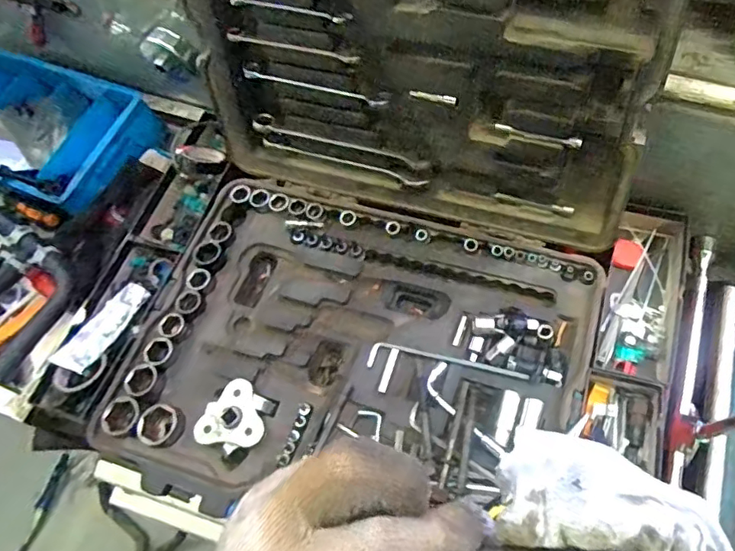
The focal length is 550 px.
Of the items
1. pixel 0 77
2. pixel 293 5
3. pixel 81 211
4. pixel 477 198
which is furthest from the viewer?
pixel 0 77

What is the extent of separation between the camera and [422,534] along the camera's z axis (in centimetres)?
21.0

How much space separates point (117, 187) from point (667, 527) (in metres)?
0.852

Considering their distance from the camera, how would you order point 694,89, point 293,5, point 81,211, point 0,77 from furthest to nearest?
point 0,77 > point 81,211 > point 293,5 > point 694,89

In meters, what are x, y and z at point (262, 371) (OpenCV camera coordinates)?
(-0.110, 0.105, 0.641)

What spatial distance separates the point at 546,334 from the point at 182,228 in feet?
1.640

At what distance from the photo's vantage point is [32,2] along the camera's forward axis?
87.2cm

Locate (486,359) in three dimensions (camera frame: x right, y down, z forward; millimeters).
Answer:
(133, 91, 588)

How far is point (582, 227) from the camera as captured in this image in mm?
595

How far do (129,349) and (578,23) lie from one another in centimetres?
59.2

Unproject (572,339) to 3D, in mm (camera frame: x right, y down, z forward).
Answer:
(227, 70, 572)

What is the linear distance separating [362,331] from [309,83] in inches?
11.28

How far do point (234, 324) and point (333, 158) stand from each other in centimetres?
23.2

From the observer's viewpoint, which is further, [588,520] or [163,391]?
[163,391]

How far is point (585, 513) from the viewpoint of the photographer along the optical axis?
209 millimetres

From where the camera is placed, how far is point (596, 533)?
0.675 ft

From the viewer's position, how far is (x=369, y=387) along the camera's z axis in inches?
23.66

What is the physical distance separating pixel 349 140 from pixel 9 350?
49.4 cm

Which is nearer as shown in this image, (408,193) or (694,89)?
(694,89)

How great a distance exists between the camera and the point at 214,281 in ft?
2.314

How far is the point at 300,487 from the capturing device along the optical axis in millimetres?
221

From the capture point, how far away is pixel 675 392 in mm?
573

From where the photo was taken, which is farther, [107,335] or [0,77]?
[0,77]
